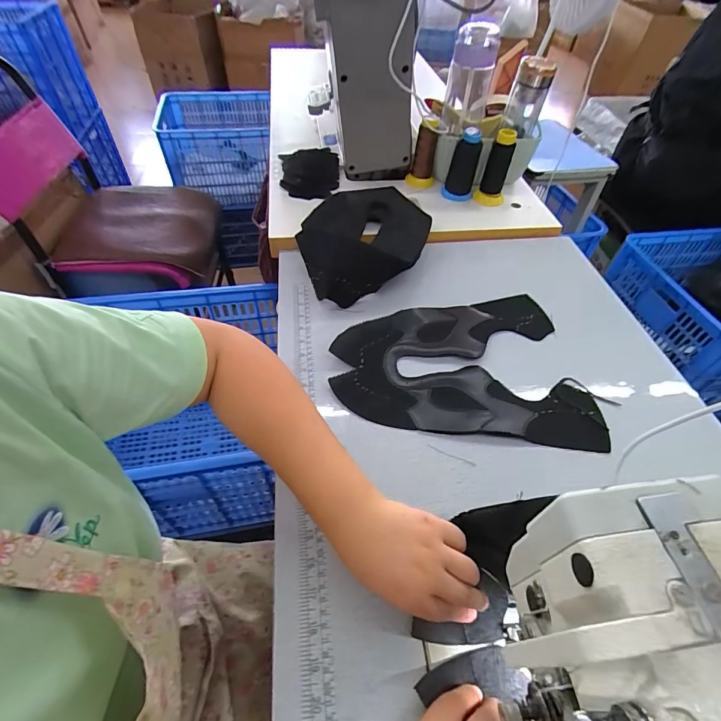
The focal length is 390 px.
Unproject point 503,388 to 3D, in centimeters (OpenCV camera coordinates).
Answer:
(18.2, 3.6, 49.5)

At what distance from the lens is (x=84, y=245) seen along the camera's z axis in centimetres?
104.3

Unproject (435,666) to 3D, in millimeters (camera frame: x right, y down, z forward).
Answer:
(61, 251, 319)

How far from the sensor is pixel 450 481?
1.400 ft

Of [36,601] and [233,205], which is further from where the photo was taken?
[233,205]

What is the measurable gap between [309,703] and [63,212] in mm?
1350

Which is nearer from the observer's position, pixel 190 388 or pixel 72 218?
pixel 190 388

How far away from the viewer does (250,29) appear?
2230 mm

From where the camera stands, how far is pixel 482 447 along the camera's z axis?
44.6 cm

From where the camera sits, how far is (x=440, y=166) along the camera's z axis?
2.694 feet

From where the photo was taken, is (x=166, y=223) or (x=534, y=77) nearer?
(x=534, y=77)

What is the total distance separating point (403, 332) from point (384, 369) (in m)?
0.071

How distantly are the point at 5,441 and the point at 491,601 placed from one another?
1.236 feet

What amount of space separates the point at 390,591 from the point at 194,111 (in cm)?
189.2

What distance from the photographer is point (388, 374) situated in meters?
0.504

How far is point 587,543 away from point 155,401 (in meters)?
0.292

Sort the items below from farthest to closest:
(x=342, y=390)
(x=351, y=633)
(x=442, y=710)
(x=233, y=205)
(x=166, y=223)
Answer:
(x=233, y=205)
(x=166, y=223)
(x=342, y=390)
(x=351, y=633)
(x=442, y=710)

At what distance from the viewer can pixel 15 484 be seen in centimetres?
21.8

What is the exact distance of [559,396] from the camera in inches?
19.51

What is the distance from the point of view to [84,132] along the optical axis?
1817mm

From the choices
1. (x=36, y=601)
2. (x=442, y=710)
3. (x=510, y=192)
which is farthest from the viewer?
(x=510, y=192)

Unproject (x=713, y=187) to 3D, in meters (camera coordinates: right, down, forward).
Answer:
(1.154, -0.565, 1.271)

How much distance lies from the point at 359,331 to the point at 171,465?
334 millimetres
